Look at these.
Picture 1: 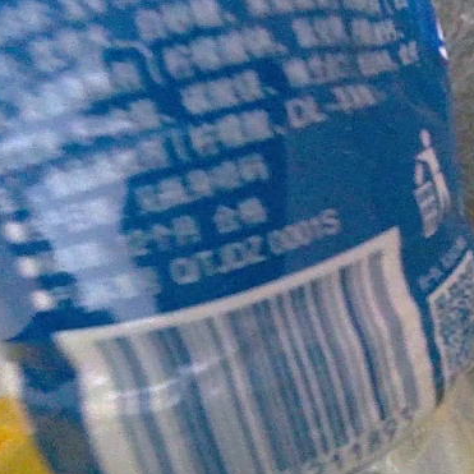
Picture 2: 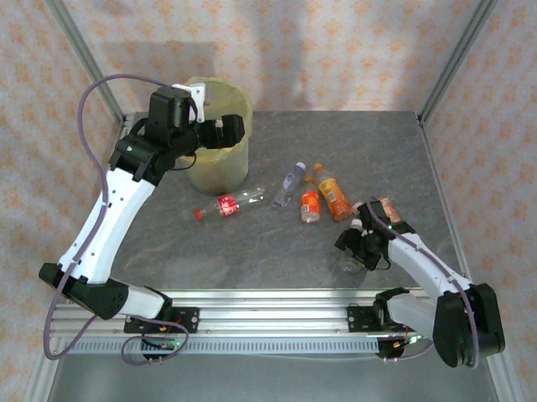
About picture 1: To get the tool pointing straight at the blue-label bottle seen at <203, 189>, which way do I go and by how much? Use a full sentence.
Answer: The end effector points straight at the blue-label bottle seen at <203, 189> after shifting 0.4 inches left and 2.1 inches up.
